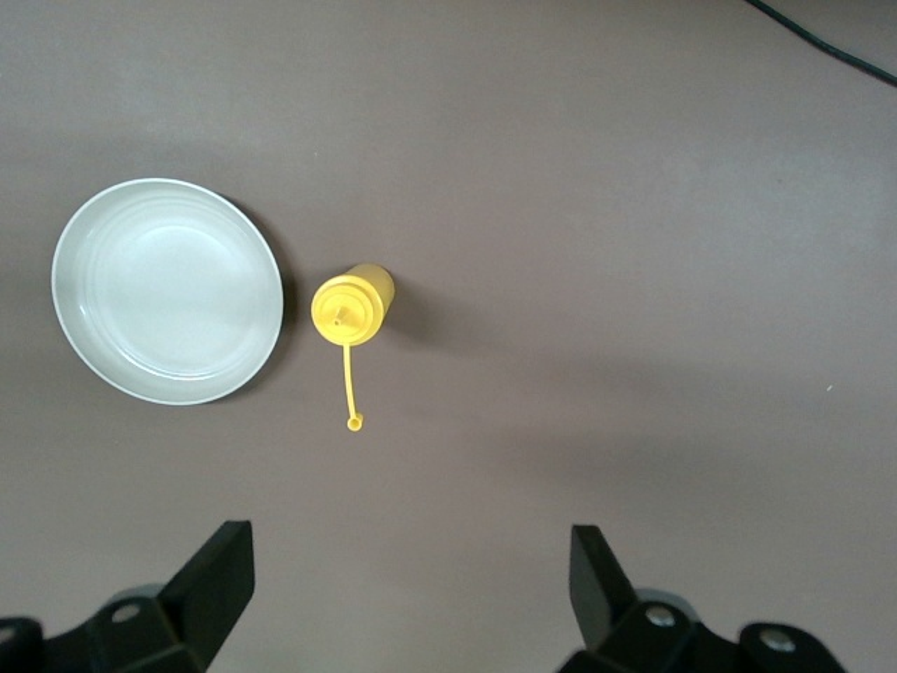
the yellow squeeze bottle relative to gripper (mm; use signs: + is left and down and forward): (52, -59, 195)
